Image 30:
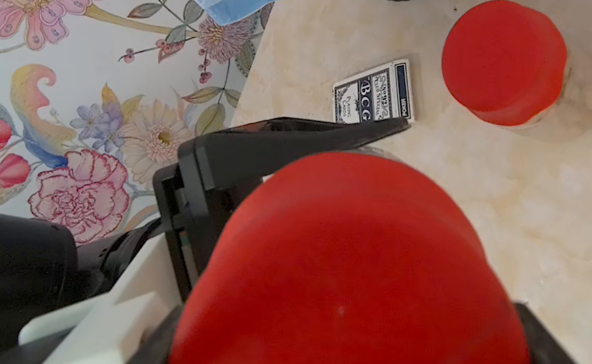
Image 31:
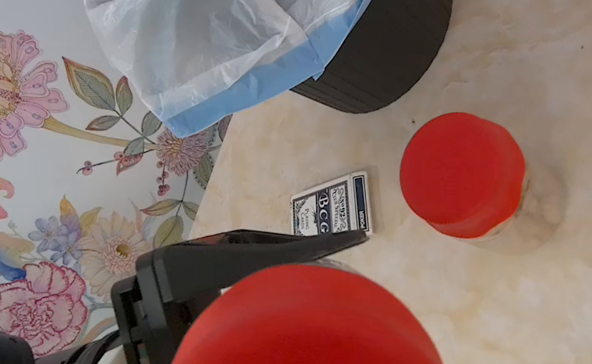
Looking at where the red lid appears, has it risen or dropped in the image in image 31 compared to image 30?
dropped
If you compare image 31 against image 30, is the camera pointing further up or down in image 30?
down
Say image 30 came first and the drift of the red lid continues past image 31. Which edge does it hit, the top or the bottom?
the bottom
